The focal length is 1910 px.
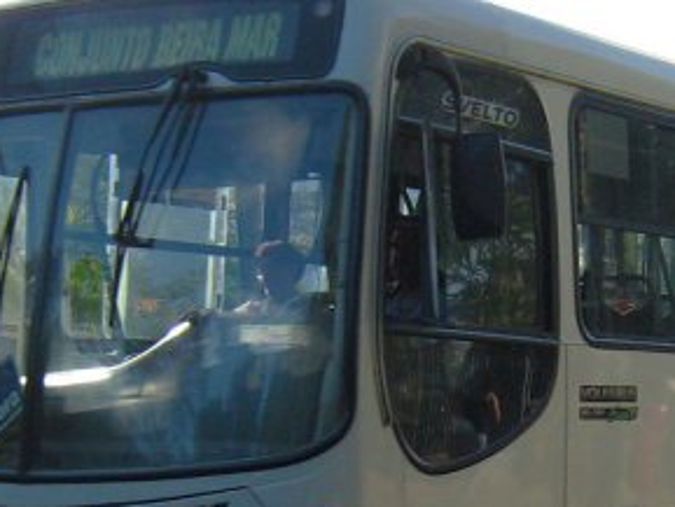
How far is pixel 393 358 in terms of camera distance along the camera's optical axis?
659 centimetres

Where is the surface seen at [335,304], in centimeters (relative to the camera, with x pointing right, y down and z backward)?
(-1, 17, -647)

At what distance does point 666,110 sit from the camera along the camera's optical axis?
843 cm

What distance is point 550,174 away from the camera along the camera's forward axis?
759 centimetres

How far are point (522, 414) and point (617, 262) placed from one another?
3.47 ft

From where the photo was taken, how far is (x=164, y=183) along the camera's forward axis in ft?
22.2

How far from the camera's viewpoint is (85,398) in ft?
22.0

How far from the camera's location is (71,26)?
7.29m

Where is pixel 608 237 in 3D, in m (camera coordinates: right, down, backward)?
(1.13, -0.07, -7.90)

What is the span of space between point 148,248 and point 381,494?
1.20m

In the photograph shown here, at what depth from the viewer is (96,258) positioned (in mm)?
6846

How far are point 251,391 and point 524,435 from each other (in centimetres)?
126

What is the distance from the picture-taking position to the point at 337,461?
20.7 feet

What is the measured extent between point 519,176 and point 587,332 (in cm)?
71

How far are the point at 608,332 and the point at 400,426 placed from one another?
5.09 ft

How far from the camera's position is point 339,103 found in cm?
667

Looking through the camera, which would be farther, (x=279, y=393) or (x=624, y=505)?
(x=624, y=505)

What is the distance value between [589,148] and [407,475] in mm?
1958

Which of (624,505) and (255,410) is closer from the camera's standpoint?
(255,410)

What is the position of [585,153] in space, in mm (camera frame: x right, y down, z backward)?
(1018, -415, -7832)
